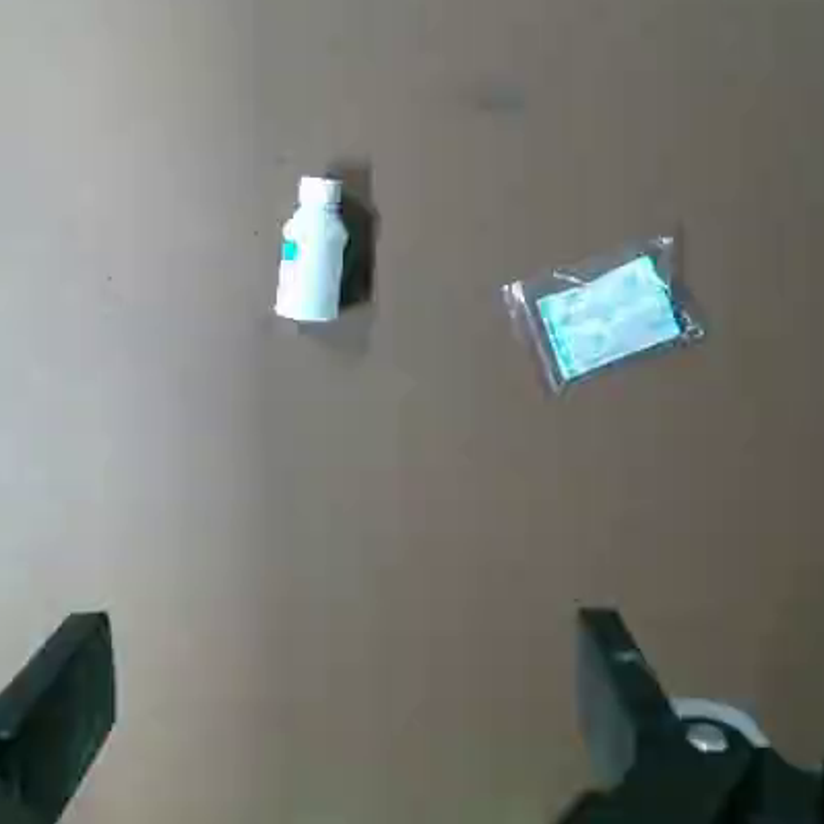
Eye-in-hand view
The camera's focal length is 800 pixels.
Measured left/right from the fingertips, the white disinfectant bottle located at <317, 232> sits 5 centimetres to the left.
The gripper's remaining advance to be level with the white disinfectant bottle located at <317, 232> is 41 centimetres.
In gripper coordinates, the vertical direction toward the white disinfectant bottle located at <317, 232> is up.
